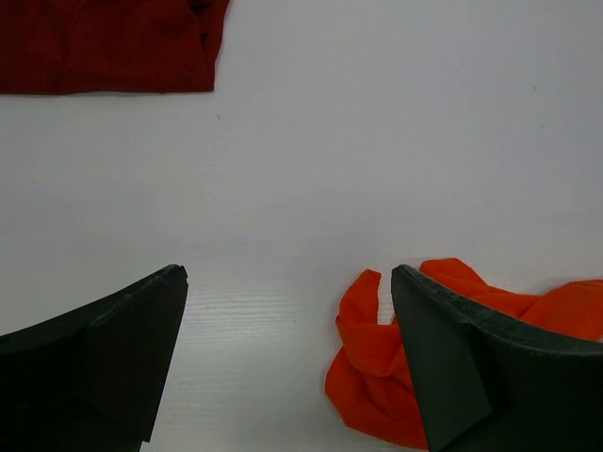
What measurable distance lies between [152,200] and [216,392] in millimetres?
189

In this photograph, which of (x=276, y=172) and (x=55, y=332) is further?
(x=276, y=172)

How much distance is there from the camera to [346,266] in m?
0.347

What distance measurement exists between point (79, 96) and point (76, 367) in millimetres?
407

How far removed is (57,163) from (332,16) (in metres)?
0.351

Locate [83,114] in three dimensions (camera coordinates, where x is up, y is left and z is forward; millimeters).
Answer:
(124, 233, 385)

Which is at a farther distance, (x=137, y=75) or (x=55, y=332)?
(x=137, y=75)

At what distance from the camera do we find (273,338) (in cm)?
32.3

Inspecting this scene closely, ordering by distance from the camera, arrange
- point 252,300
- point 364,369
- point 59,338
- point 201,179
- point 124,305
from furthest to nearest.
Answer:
1. point 201,179
2. point 252,300
3. point 364,369
4. point 124,305
5. point 59,338

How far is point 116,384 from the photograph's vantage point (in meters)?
0.095

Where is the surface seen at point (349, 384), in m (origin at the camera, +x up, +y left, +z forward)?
(-0.124, -0.036, 0.297)

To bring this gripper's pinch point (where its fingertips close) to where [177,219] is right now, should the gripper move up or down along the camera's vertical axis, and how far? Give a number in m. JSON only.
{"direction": "up", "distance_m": 0.027}

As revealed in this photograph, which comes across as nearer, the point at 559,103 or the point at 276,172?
the point at 276,172

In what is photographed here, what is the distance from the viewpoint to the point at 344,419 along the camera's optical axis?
286mm

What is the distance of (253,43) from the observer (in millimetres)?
426

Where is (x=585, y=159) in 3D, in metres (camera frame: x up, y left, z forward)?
(0.078, -0.306, 0.397)

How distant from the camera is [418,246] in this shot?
1.170 feet

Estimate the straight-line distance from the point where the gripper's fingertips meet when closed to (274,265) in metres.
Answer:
0.197

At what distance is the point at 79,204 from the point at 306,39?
309 millimetres

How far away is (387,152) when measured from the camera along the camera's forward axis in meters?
0.389

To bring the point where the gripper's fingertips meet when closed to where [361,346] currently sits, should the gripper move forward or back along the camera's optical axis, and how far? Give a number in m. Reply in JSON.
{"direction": "forward", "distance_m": 0.149}

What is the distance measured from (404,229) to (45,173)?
14.16 inches

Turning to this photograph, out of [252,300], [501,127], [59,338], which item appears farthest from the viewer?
[501,127]

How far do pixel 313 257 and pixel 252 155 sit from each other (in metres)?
0.124

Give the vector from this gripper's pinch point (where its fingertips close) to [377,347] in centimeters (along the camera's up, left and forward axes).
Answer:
(-7.8, -6.5, 14.7)

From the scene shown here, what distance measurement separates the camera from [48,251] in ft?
1.110

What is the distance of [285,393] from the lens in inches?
12.15
